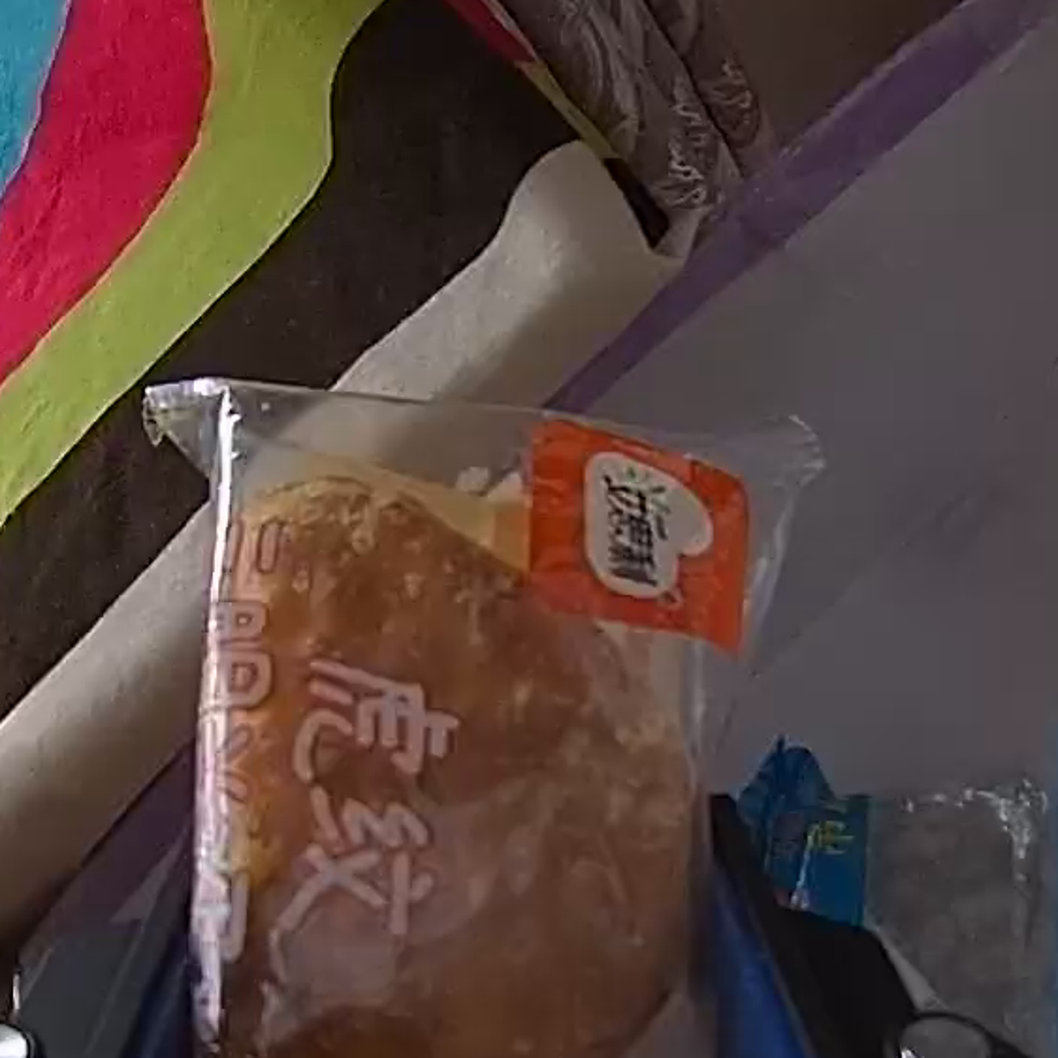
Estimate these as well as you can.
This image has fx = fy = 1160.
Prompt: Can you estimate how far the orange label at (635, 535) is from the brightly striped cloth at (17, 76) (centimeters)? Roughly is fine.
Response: 25 centimeters

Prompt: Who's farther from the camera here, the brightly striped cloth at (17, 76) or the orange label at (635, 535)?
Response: the brightly striped cloth

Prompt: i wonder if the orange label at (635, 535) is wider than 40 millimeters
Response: nope

